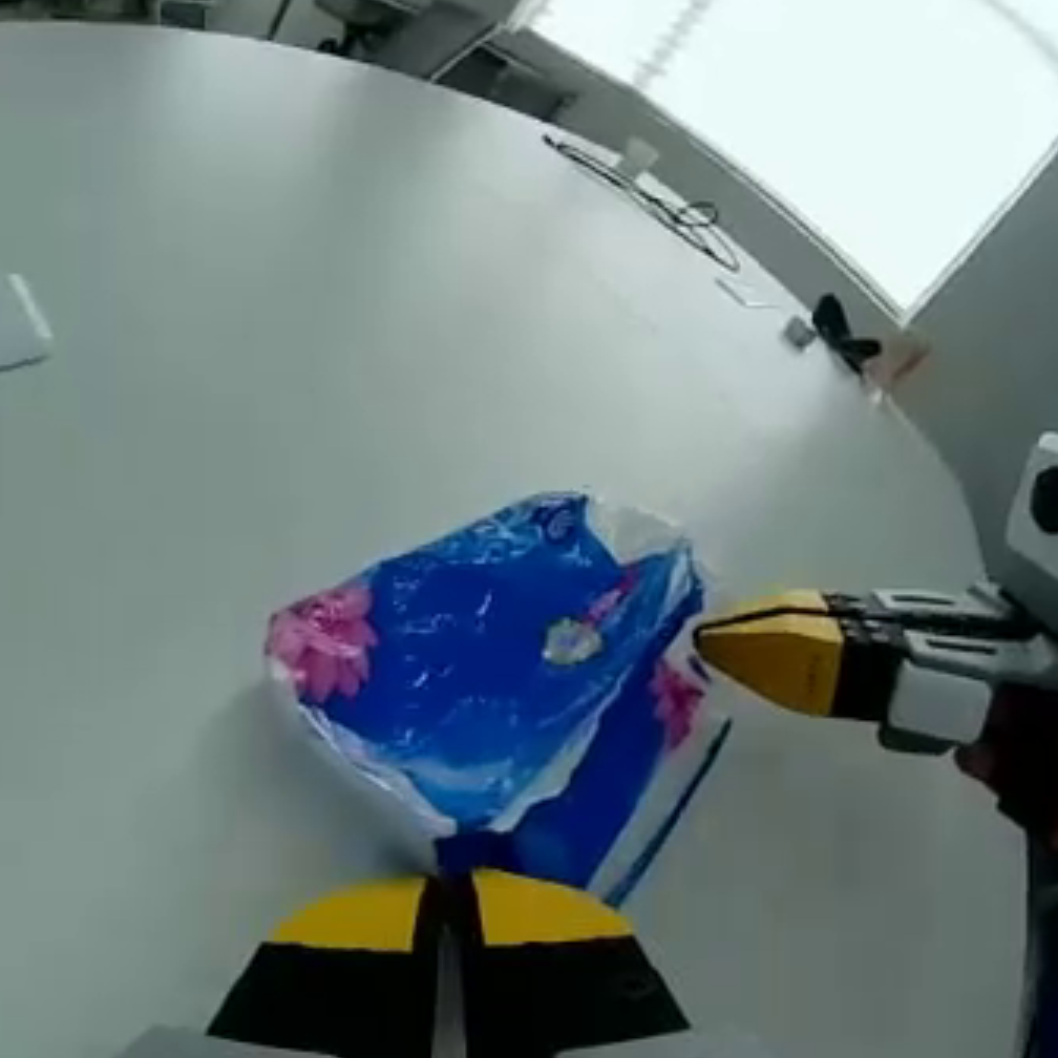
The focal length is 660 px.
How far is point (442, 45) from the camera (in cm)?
93.4
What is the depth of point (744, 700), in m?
0.255
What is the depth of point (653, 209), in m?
0.954
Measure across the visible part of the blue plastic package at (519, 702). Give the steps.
Real size ≈ 9.2 cm
Opposite edges: (446, 537), (596, 877)
Size in pixels = √((596 − 446)² + (877 − 537)²) = 372 px
